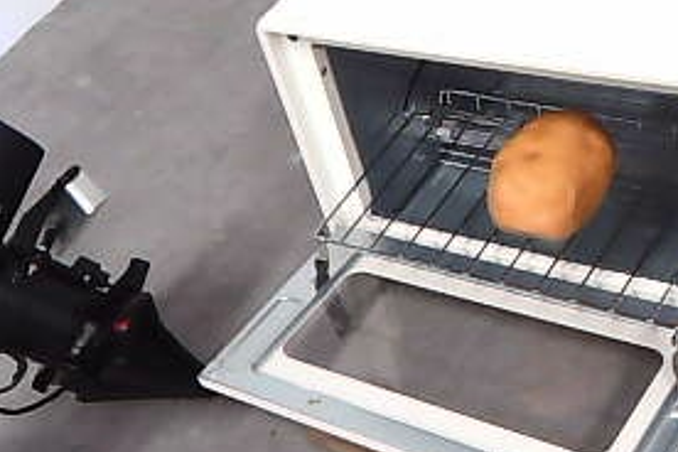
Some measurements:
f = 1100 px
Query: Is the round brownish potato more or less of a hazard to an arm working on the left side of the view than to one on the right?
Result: less
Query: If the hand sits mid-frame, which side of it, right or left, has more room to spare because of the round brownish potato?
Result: left
